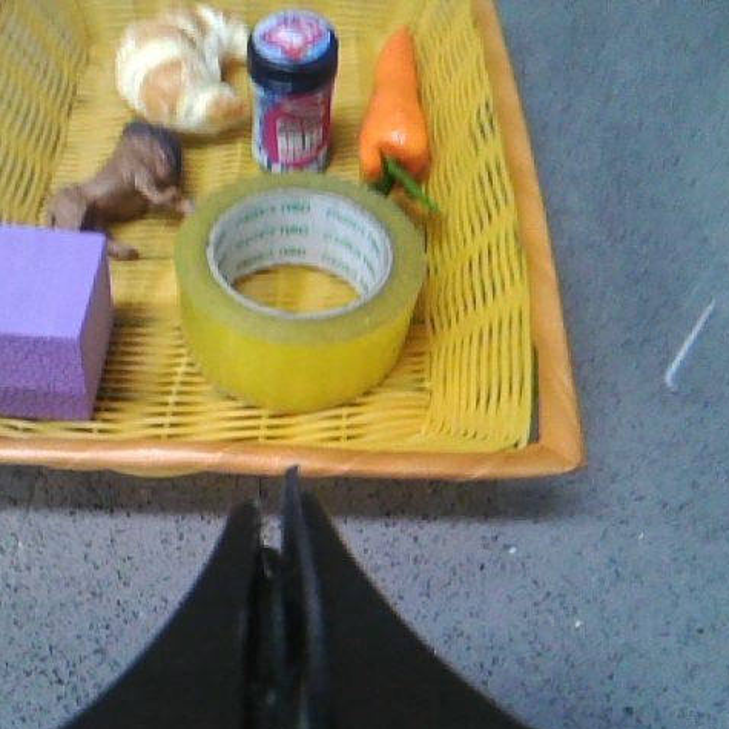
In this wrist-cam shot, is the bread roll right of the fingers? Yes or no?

No

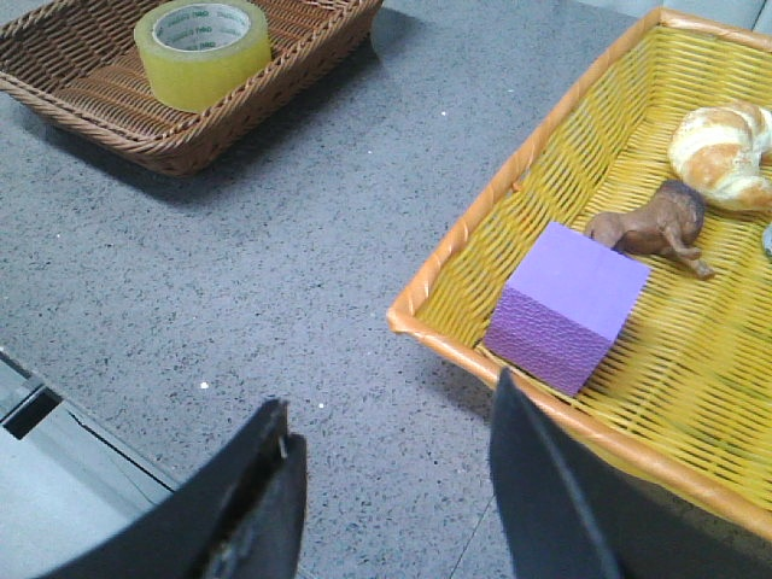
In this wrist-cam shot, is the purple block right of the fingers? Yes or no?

Yes

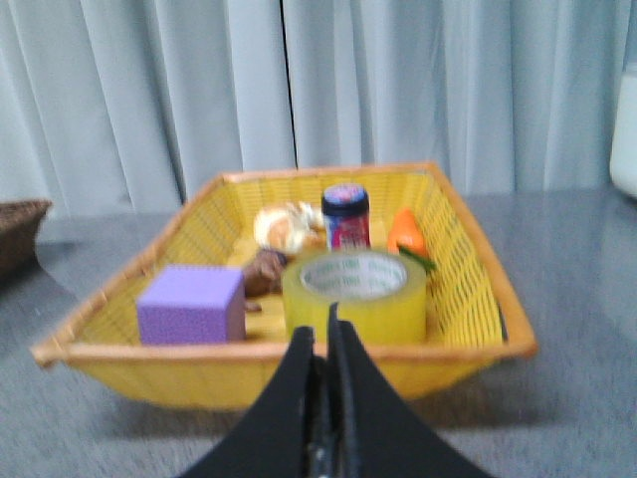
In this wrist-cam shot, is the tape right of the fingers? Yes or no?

Yes

